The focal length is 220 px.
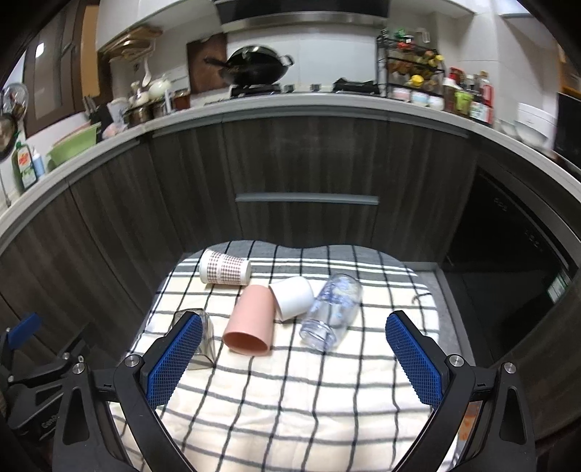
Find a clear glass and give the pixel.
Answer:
[331,308]

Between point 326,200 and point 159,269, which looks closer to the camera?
point 326,200

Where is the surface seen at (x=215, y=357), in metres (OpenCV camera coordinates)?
(-0.133, 0.183, 0.332)

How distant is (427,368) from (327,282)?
313 mm

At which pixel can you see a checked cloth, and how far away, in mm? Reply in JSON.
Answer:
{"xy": [291, 407], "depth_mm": 266}

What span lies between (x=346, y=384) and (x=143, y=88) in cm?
172.5

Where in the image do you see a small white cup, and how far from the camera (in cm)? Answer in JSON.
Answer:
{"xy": [293, 297], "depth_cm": 36.0}

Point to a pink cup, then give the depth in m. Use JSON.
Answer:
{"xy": [250, 315], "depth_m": 0.323}

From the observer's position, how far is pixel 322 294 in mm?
356

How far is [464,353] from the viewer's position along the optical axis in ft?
2.141

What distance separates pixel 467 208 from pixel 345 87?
72.3cm

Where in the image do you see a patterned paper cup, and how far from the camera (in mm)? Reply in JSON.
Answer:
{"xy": [225, 268], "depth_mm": 423}

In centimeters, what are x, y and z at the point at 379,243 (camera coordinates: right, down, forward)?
(39.7, -2.9, 98.3)

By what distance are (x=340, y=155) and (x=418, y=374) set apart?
799 millimetres

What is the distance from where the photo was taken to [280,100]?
2.054 feet

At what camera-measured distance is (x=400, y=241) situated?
3.163 ft

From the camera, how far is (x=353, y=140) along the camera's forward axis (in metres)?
0.710

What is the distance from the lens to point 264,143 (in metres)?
0.757

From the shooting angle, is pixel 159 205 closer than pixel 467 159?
No

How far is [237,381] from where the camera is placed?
0.979 feet

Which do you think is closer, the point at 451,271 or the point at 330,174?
the point at 330,174

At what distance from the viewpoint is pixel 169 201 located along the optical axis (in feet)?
3.153
